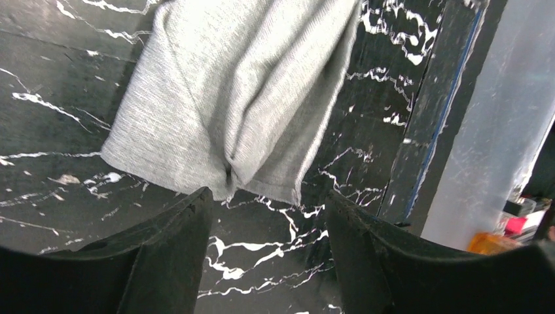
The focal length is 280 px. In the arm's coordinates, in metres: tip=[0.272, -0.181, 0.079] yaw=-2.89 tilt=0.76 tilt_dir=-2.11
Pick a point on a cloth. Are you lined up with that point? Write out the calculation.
Cloth: at (222, 118)
Going straight down, the gripper lands at: (239, 172)
Gap right in the picture ≈ -0.004 m
Gap up in the picture ≈ 0.033 m
Picture right, in the arm's axes = (cos(yaw), sin(yaw)) = (cos(-2.89), sin(-2.89)) = (-0.969, -0.249)
Picture up, in the arm's axes = (-sin(yaw), cos(yaw)) = (0.249, -0.969)
Move = gap right × picture right + gap up × picture up = -0.004 × (-0.969, -0.249) + 0.033 × (0.249, -0.969) = (0.012, -0.031) m
Goal = tip + move = (0.272, -0.181) + (0.012, -0.031) = (0.284, -0.212) m
Length of the move = √(0.012² + (-0.031)²) = 0.033 m
Lined up (within 0.02 m)? 0.033 ≥ 0.02, so no
